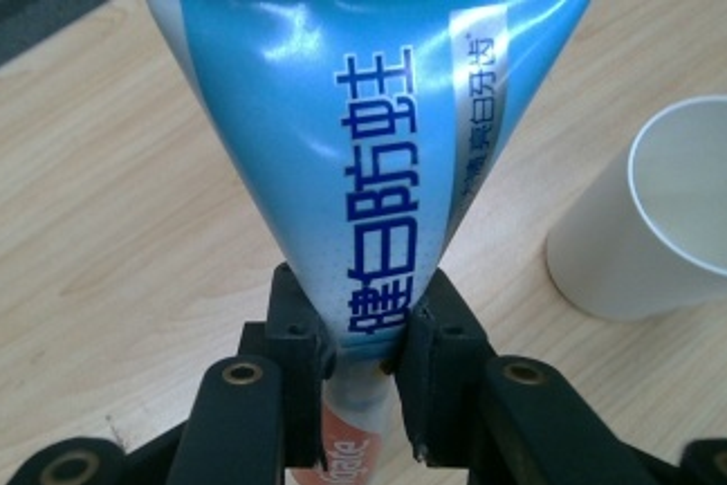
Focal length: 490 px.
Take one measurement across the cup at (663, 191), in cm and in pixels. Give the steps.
Real span ≈ 8.7 cm
Endpoints: (663, 111), (663, 310)
Apparent span = 310 - 111 = 199 px
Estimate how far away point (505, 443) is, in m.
0.07
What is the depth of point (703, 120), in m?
0.20
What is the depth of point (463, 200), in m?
0.07
